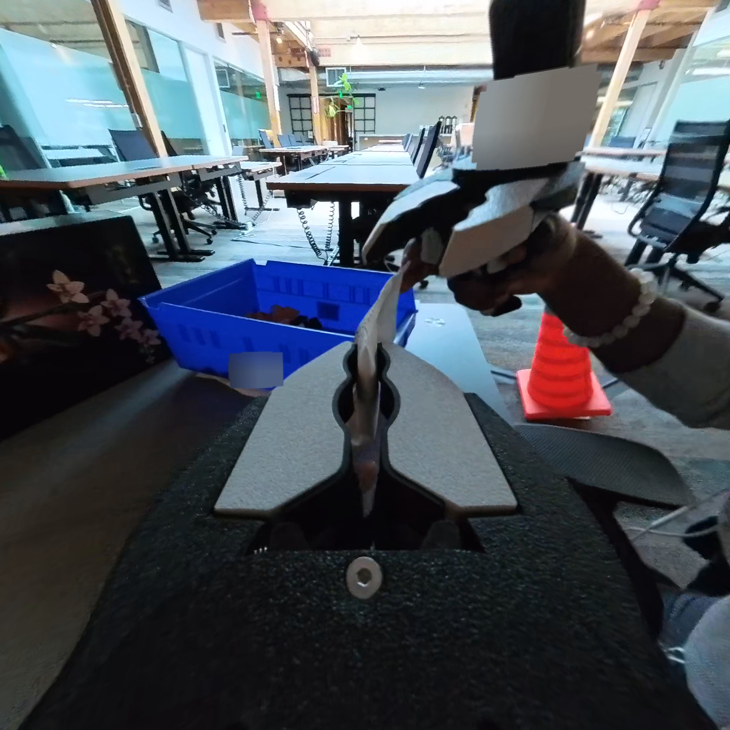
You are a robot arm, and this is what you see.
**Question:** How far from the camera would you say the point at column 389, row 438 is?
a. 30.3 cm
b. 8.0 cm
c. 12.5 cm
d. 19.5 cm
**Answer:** b.

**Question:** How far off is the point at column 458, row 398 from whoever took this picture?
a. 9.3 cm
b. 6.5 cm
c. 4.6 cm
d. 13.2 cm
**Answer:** a.

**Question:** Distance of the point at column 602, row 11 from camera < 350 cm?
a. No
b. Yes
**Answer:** a.

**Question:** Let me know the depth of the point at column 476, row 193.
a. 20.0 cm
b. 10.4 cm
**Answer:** a.

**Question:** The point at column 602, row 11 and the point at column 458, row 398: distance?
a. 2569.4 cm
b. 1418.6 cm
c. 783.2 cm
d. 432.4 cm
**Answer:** c.

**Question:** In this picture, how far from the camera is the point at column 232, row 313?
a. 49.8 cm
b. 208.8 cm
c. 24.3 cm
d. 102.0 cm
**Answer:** a.

